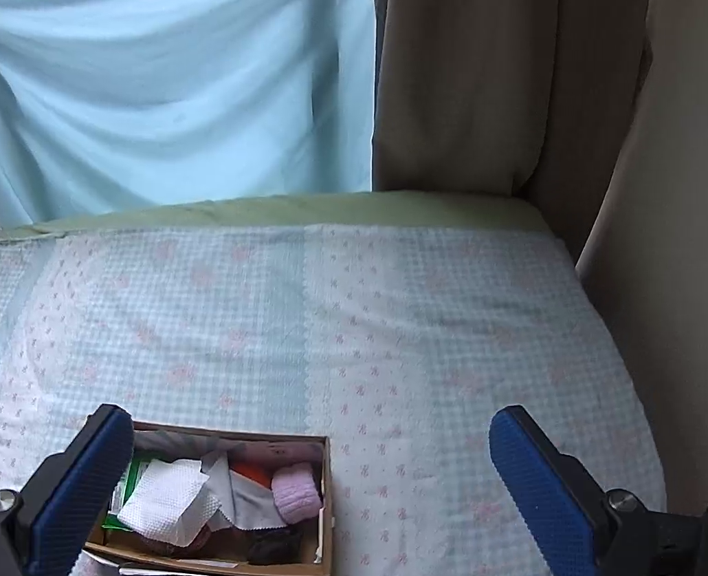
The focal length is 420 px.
Depth reading at the point at (380, 490), in centimeters? Roughly is fine. Leave out the unit.
=> 51
Depth reading at the cardboard box located at (326, 507), in centimeters? Roughly is fine. Leave out the unit.
=> 41
Depth reading at the point at (339, 526), in centimeters? Roughly is fine. Leave out the unit.
=> 47
Depth reading at the point at (476, 243), in centimeters? Roughly is fine. Leave out the unit.
=> 81
Depth reading at the point at (77, 153), in centimeters? Roughly is fine. Leave out the unit.
=> 98
Depth reading at the point at (228, 160), in centimeters? Roughly is fine. Leave out the unit.
=> 107
